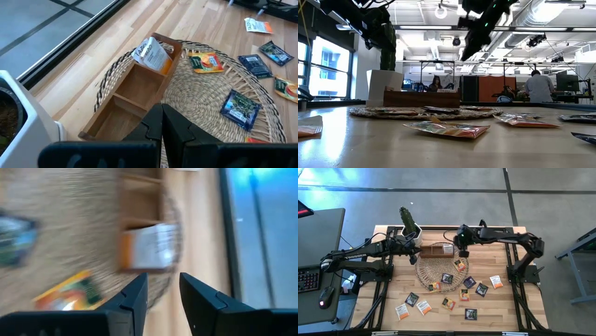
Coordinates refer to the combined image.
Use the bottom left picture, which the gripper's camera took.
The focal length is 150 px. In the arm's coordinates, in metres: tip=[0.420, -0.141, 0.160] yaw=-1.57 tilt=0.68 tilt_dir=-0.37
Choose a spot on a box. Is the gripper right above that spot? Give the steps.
Box: pixel (139, 200)
Spot straight below the gripper: (132, 288)
Offset right in the picture ≈ 0.005 m
Offset up in the picture ≈ 0.155 m
Picture right, in the arm's axes = (cos(yaw), sin(yaw)) = (cos(-1.57), sin(-1.57)) = (0.001, -1.000)
Picture up, in the arm's axes = (-sin(yaw), cos(yaw)) = (1.000, 0.001)
Move = offset right × picture right + offset up × picture up = 0.005 × (0.001, -1.000) + 0.155 × (1.000, 0.001) = (0.155, -0.005) m
Target = tip + move = (0.420, -0.141) + (0.155, -0.005) = (0.575, -0.146) m
Length of the move = √(0.155² + (-0.005)²) = 0.155 m
Lined up (within 0.02 m)? 0.155 ≥ 0.02, so no
